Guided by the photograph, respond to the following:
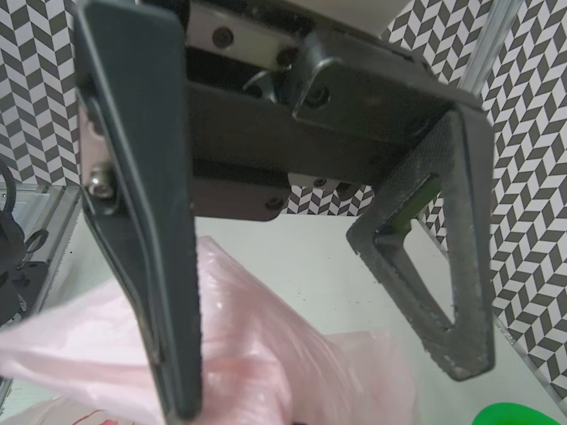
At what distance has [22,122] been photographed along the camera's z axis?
612 millimetres

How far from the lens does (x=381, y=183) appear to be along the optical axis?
14.2 centimetres

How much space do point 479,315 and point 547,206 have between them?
0.58 metres

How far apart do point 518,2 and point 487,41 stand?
62mm

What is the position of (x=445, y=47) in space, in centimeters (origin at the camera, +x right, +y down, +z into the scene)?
(29.3, -27.9, 68.7)

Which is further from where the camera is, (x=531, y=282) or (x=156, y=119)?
(x=531, y=282)

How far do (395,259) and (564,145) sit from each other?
561 mm

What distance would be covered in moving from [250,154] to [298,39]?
3.6 centimetres

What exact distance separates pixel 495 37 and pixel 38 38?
764mm

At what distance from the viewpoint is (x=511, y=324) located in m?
0.59

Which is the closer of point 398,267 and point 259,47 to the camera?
point 259,47

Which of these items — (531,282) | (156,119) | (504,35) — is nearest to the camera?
(156,119)

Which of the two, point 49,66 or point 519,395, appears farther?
point 49,66

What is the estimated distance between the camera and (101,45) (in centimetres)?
7.4

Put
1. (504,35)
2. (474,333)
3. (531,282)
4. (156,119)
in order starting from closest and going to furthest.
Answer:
(156,119) < (474,333) < (531,282) < (504,35)

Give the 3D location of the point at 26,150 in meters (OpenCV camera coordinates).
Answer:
(-0.470, -0.103, 0.636)

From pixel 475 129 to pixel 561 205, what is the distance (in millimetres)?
548

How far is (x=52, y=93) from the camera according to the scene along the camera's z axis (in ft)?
1.97

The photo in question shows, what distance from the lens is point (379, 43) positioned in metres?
0.12

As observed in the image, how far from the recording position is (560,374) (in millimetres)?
507

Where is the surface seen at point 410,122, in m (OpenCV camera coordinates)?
(0.041, -0.027, 0.119)

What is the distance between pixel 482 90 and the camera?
70.9 centimetres

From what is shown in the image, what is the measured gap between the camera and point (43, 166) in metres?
0.66
